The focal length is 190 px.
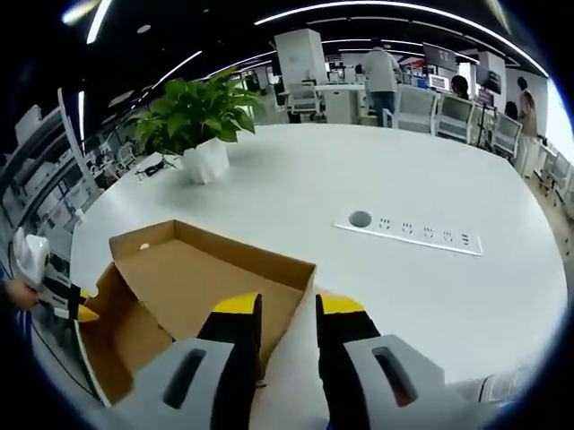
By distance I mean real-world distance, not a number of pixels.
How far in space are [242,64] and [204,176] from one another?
5907mm

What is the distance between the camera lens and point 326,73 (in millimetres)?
4188

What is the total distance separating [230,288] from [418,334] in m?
0.246

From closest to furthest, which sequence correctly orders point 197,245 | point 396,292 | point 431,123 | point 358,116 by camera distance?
point 396,292 < point 197,245 < point 431,123 < point 358,116

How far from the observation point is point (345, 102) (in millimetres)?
2477

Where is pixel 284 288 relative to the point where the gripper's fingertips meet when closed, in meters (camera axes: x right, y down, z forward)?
(-0.015, 0.043, 0.102)

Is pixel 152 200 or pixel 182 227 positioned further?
pixel 152 200

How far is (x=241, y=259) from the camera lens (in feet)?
0.851

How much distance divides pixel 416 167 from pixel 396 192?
145mm

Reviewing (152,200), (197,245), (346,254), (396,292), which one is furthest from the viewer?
(152,200)

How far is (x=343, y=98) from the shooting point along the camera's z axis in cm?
245.3

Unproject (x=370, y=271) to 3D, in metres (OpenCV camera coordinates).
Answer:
(0.116, 0.084, 0.237)

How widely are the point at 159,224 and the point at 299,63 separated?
5.404 meters

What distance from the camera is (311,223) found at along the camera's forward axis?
0.332 m

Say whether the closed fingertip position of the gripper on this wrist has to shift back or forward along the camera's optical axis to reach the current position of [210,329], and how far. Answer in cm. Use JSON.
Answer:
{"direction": "back", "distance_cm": 6.1}

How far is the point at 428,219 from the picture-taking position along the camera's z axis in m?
0.279

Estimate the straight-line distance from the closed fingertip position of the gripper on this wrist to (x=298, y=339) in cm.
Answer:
11.3

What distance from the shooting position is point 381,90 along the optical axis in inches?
70.49

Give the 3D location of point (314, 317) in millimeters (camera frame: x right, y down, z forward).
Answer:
(33, 131, 206)

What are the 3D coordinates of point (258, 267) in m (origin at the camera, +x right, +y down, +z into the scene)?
(-0.040, 0.076, 0.249)

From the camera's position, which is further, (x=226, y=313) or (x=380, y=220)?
(x=380, y=220)

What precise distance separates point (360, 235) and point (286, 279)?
5.62 inches

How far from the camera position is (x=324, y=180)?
429 millimetres

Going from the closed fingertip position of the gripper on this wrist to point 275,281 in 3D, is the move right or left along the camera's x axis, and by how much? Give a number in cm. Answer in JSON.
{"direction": "left", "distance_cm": 2.7}

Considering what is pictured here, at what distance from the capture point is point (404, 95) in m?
1.295

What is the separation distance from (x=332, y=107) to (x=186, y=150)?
2804 millimetres

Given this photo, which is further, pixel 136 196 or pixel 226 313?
pixel 136 196
